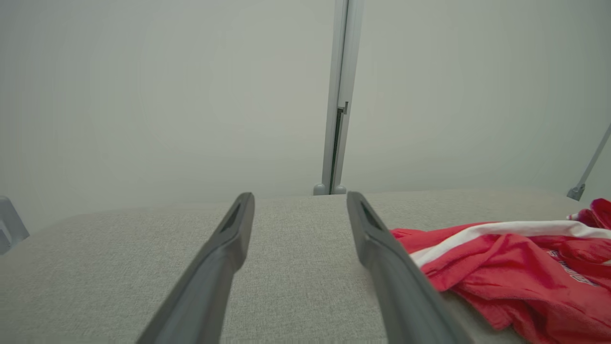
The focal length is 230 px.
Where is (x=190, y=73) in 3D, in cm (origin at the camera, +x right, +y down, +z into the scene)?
(-29.1, -27.5, 58.9)

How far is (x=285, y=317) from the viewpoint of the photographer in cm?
21.5

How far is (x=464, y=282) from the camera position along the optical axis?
0.213m

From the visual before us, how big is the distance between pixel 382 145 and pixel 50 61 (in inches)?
35.36

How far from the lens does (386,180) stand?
80.0 centimetres

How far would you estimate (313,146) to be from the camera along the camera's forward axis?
722 millimetres

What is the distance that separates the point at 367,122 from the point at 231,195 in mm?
479

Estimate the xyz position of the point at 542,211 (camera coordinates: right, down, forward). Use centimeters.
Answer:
(44.2, 5.6, 41.7)

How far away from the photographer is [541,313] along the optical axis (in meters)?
0.178

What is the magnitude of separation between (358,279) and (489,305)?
0.389 feet

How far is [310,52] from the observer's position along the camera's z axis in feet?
1.994

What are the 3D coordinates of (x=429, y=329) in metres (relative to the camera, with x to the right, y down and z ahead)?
(0.028, 0.033, 0.051)

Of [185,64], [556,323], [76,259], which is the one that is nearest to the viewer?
[556,323]

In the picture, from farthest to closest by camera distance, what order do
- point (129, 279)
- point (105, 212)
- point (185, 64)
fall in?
point (185, 64) > point (105, 212) > point (129, 279)

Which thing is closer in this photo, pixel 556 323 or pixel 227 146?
pixel 556 323

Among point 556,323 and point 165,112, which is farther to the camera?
point 165,112

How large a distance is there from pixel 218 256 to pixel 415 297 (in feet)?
0.181

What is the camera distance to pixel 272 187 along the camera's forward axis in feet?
2.505

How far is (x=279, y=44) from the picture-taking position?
59.0cm

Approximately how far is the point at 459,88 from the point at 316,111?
1.427 feet

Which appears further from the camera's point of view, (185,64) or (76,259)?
(185,64)

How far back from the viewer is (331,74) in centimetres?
63.9

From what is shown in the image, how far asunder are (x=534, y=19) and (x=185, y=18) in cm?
94.2
